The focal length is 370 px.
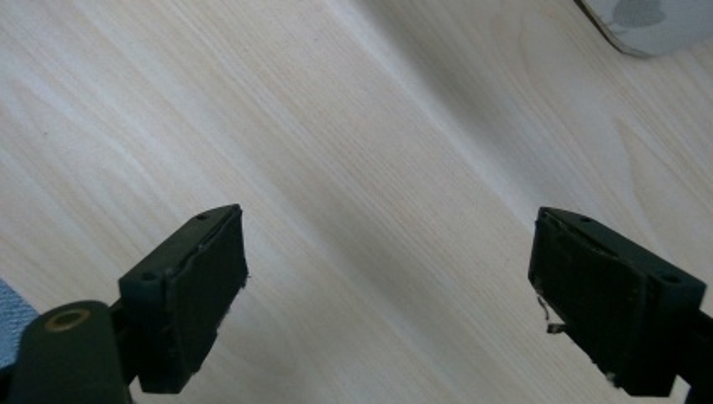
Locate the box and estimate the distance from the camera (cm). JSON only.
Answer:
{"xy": [648, 21], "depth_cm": 15.2}

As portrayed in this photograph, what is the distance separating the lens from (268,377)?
0.171 meters

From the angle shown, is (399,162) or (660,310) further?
(399,162)

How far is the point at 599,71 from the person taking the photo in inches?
6.88

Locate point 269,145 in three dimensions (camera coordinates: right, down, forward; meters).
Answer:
(-0.039, -0.025, 0.166)

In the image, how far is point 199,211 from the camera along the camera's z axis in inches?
6.53

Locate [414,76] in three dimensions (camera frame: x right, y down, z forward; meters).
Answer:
(0.027, -0.058, 0.169)

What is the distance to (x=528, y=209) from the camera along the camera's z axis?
0.176 meters

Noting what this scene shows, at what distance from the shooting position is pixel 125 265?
164mm

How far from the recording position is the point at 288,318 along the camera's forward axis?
0.559 feet

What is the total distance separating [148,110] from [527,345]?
0.210m

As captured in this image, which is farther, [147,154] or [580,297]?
[147,154]

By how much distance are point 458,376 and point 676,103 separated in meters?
0.172

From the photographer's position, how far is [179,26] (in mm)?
161

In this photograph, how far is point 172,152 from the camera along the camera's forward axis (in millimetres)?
163

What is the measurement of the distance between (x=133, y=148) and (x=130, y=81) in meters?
0.030

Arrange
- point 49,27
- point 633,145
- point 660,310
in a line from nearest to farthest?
point 660,310
point 49,27
point 633,145

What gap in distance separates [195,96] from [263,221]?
0.063 metres
